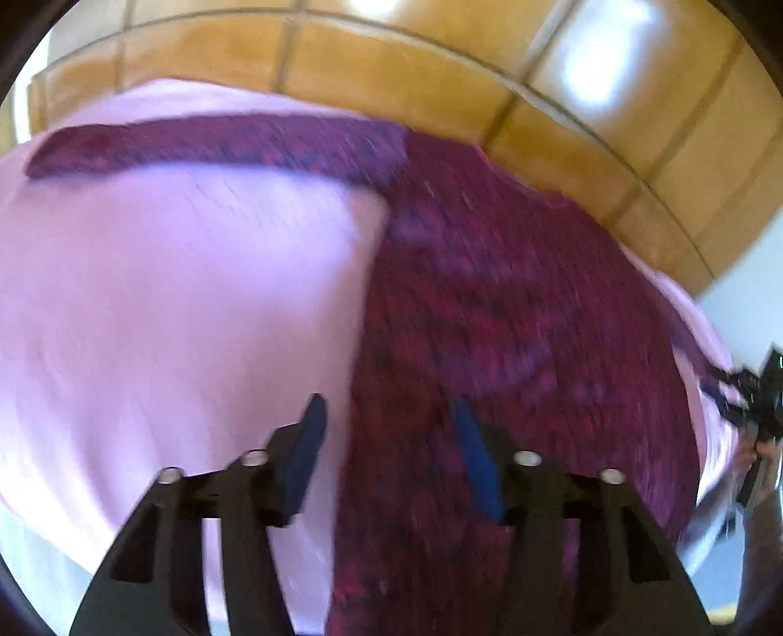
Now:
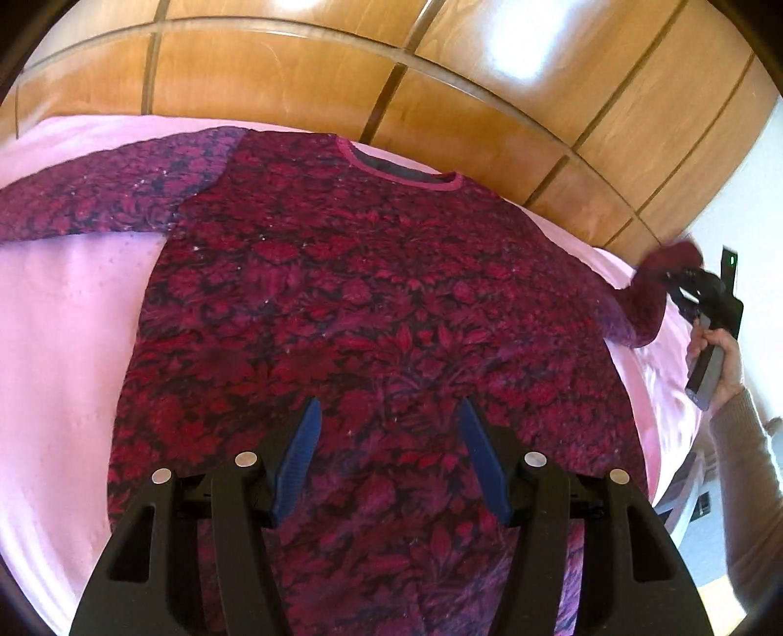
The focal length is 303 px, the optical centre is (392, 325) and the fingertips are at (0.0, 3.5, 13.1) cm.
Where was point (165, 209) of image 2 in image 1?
[380, 172]
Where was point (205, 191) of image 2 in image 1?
[406, 169]
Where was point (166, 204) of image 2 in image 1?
[378, 169]
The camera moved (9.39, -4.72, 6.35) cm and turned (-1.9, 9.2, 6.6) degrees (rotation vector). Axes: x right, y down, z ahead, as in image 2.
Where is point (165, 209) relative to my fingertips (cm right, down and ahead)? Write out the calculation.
Match in image 1: (380, 172)
Lens distortion: too large to triangulate
Estimated depth ≈ 15.2 cm
Right of the camera ≈ -15.6 cm
Down from the camera ≈ -8.0 cm
Offset = (right, down, depth) - fingertips = (-15.6, -8.0, 15.2) - (0.0, 3.5, 13.1) = (-15.6, -11.5, 2.1) cm
Between the fingers? no
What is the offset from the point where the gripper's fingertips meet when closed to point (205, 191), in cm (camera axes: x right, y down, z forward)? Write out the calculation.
Match in image 1: (406, 169)
Lens distortion: too large to triangulate
Estimated depth ≈ 17.6 cm
Right of the camera ≈ -13.9 cm
Down from the camera ≈ -9.9 cm
Offset = (right, down, depth) - fingertips = (-13.9, -9.9, 17.6) - (0.0, 3.5, 13.1) = (-13.9, -13.4, 4.5) cm
Between the fingers? no
